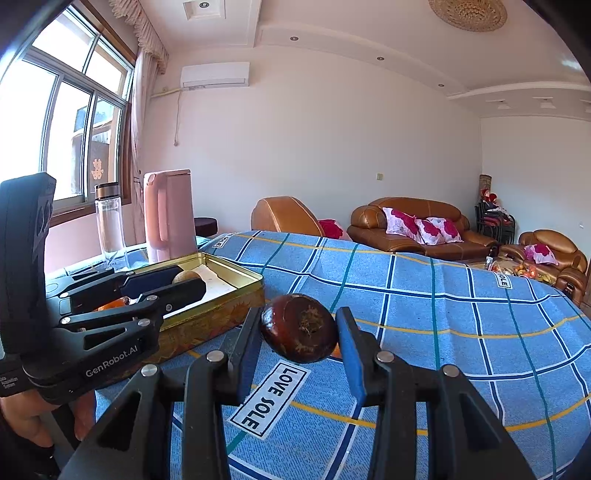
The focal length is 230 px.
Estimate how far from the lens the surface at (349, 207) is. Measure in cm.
276.7 centimeters
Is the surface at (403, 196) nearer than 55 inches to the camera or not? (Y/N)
N
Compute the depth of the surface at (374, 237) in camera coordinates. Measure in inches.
87.6 inches
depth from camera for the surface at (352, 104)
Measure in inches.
93.3 inches
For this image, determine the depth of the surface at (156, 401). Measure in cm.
5.1 centimeters
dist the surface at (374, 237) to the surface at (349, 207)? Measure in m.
0.697 meters
